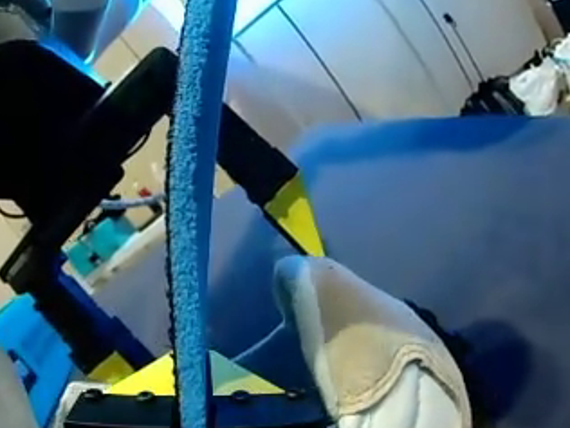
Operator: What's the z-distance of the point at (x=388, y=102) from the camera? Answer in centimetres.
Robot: Roughly 212.7 centimetres
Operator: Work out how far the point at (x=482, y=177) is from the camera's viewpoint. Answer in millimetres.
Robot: Roughly 305 millimetres
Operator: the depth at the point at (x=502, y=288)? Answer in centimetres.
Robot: Roughly 19.8 centimetres
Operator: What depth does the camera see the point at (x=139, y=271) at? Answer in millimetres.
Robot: Roughly 777 millimetres
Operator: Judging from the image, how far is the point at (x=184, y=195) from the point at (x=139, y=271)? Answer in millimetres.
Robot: Roughly 782 millimetres
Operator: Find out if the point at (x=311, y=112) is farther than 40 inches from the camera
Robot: Yep
